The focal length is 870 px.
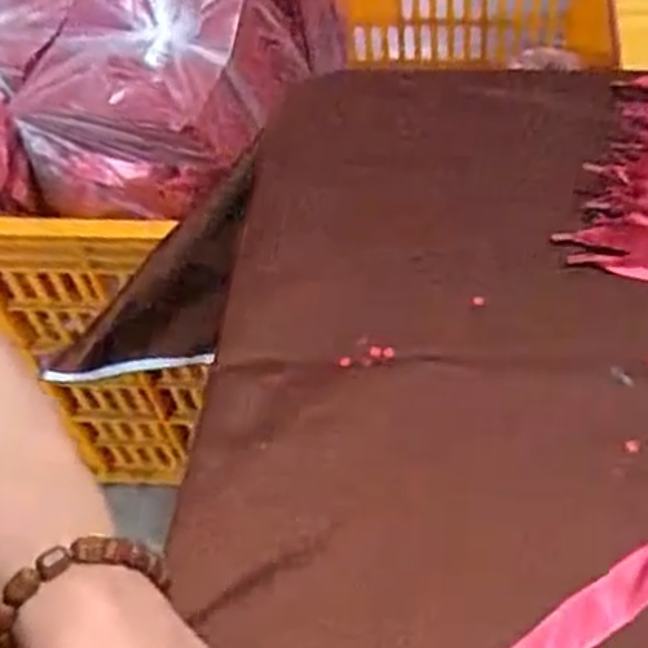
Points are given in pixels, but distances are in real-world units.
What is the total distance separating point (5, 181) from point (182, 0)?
198 mm

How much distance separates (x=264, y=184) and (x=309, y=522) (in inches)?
12.15

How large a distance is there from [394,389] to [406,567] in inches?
3.45

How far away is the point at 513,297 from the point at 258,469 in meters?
0.16

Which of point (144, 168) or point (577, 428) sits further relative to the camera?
point (144, 168)

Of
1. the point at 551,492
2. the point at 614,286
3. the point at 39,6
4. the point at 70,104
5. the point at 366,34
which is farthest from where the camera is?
the point at 366,34

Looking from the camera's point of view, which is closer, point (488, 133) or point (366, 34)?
point (488, 133)

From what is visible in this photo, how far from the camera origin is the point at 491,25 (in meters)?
1.00

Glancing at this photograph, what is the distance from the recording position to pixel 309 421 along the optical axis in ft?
1.32

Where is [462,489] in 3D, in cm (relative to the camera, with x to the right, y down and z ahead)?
(6.1, 7.3, 37.7)

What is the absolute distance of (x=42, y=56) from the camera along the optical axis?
0.70 meters

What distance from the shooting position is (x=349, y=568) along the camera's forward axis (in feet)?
1.18

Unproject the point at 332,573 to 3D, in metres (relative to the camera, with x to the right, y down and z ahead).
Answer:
(0.004, 0.102, 0.359)

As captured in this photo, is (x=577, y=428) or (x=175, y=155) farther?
(x=175, y=155)

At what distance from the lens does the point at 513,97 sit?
55.9cm

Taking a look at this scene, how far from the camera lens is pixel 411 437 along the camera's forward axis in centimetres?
39.5

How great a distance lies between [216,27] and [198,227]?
0.16m

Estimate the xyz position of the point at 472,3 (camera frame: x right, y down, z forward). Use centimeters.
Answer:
(17.3, -37.2, 98.9)

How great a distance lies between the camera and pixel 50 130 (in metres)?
0.66

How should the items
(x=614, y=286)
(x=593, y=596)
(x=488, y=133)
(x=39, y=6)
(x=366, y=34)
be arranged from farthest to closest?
(x=366, y=34) → (x=39, y=6) → (x=488, y=133) → (x=614, y=286) → (x=593, y=596)

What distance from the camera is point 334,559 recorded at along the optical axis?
363 mm

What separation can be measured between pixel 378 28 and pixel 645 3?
0.40 metres

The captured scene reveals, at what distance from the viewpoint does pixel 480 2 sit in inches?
38.61
